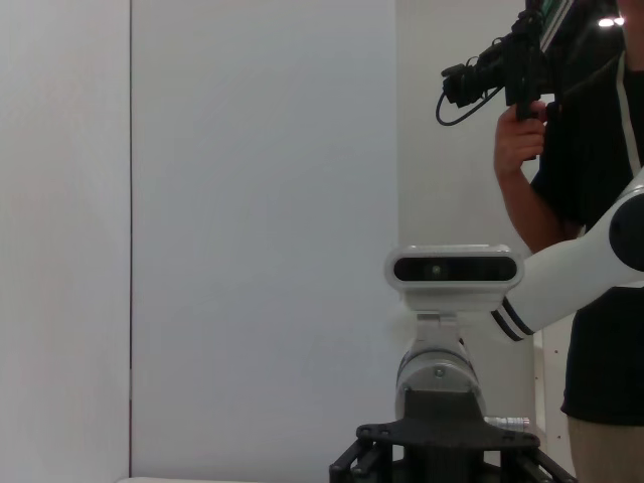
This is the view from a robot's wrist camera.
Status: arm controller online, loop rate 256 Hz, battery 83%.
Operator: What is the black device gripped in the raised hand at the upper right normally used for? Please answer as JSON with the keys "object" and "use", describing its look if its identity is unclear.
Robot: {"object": "black handheld device with a cable", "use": "unclear from the photo"}
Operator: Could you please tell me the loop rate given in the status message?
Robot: 256 Hz
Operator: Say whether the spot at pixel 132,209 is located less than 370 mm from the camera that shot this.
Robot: Nope
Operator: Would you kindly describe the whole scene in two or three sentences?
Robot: A white and grey robot arm with a camera-like module and a black gripper is in front of plain, pale panels. On the right, a person in dark clothing stands partly out of view, holding up a black device with a cable.
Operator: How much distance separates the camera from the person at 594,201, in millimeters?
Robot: 856
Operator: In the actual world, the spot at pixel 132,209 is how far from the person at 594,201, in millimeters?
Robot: 647
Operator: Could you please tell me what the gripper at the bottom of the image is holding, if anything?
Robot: Nothing visible
